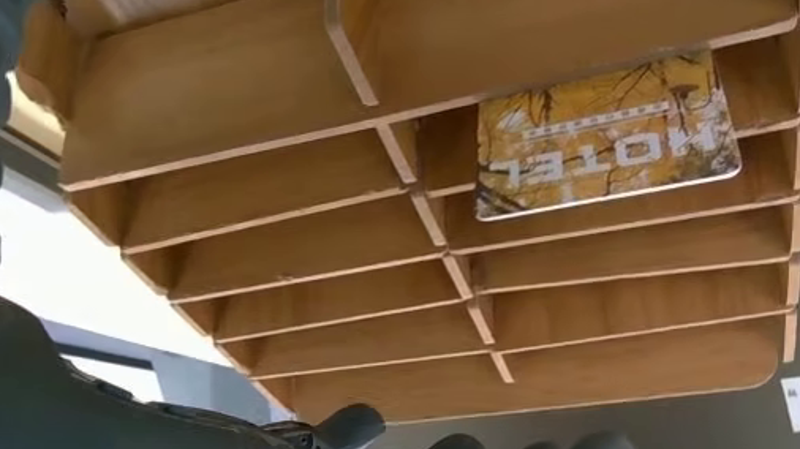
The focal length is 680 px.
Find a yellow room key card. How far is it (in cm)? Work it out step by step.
Position in the image: (617, 135)
Opposite edges: (479, 156), (728, 112)
Size in the image = sqrt((728 - 479)**2 + (156 - 112)**2) = 253 px
Real size ~ 5.2 cm
Depth = focal length * real size / size in the image = 680 * 5.2 / 253 = 14.0 cm
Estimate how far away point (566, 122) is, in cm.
14.8
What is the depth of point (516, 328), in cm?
23.6
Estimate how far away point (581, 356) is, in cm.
25.0
